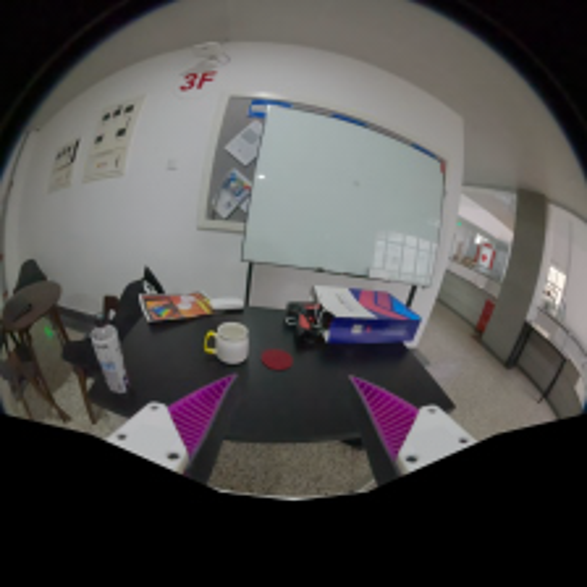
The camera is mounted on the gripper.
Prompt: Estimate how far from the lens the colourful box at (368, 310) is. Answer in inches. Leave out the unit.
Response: 33.9

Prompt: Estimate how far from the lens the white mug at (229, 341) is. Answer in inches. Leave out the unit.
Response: 21.7

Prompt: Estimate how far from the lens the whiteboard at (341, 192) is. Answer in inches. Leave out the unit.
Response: 43.9

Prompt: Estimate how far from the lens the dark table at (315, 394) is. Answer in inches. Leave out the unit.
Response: 20.9

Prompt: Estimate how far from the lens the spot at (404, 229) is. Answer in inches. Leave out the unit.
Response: 48.1

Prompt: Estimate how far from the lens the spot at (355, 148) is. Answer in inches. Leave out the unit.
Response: 41.6

